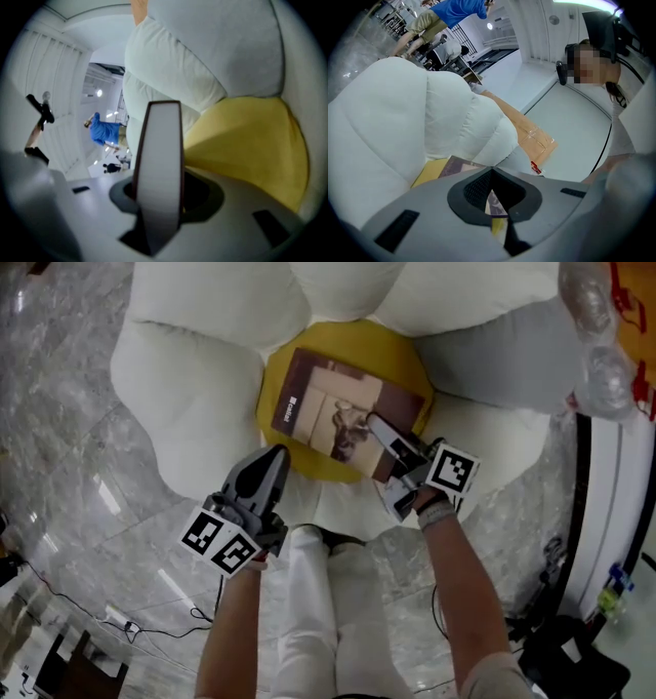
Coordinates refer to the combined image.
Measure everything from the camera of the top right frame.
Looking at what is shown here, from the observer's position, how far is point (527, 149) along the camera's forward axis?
101.7 cm

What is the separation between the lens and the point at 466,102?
29.1cm

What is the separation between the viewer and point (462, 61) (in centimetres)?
138.9

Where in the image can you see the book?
(493, 202)

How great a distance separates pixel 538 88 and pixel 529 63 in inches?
49.70

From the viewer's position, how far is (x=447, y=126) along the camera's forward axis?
0.234 metres

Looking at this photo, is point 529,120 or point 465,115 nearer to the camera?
point 465,115

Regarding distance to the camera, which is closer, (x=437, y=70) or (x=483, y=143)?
(x=483, y=143)

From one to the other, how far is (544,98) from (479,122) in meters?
1.730

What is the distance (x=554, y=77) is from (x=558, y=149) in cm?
159.7

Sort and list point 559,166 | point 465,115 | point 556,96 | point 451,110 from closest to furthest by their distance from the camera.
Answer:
point 451,110
point 465,115
point 559,166
point 556,96

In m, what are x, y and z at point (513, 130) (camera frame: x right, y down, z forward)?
(0.140, 0.002, 0.481)

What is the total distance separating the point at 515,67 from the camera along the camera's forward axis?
74.76 inches

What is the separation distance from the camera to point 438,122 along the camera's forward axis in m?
0.201

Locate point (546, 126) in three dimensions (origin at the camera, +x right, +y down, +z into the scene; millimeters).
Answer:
(980, -67, 1231)

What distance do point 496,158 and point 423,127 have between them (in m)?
0.344

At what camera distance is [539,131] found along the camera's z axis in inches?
40.90

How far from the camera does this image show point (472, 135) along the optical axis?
0.329 m
